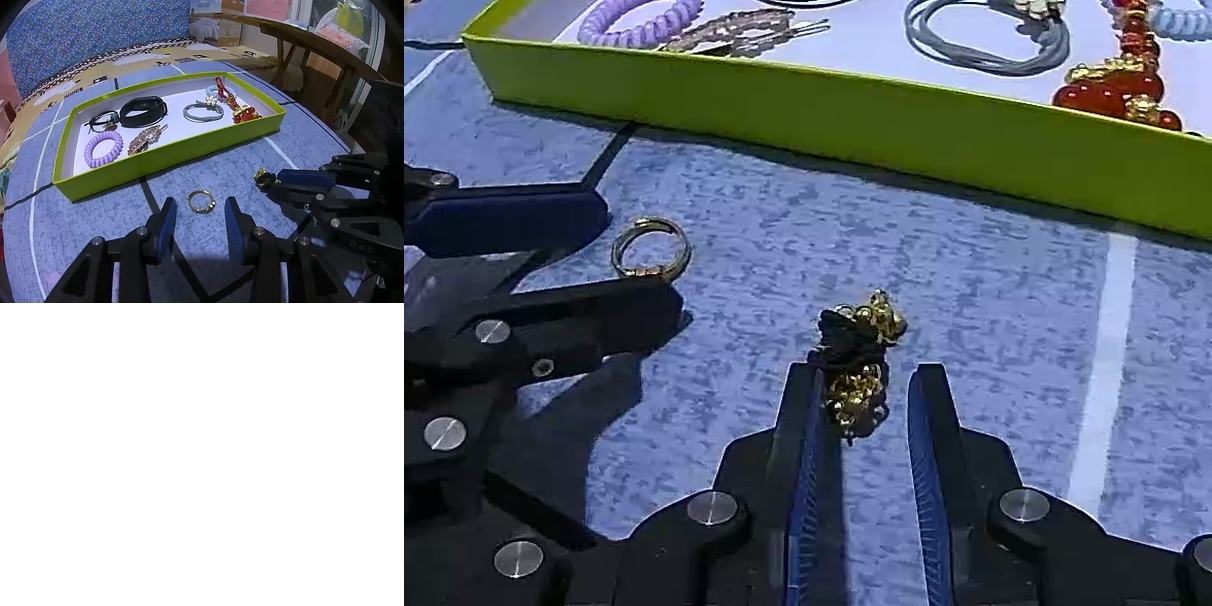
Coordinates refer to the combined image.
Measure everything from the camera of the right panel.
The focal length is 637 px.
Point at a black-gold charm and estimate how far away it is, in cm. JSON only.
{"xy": [857, 360], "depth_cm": 12.9}
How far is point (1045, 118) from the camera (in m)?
0.14
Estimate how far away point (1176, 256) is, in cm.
14.3
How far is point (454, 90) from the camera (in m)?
0.24
